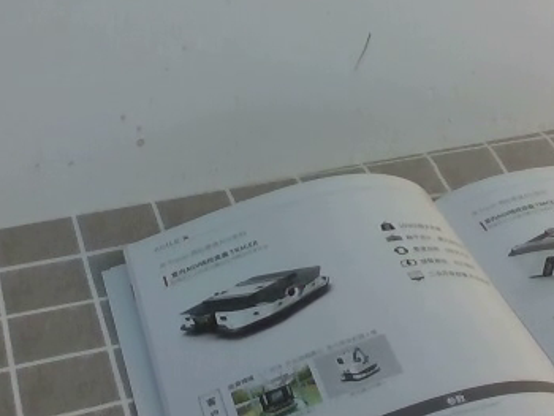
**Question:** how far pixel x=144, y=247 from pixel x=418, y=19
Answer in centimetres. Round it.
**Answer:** 23 cm

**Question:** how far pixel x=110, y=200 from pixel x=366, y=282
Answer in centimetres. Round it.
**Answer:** 20 cm

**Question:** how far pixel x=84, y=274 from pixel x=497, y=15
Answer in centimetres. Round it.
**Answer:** 32 cm

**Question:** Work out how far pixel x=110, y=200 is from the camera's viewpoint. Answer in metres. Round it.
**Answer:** 0.62 m

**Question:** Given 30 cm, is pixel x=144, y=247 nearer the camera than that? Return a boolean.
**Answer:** false

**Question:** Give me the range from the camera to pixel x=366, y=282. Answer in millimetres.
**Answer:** 510 mm

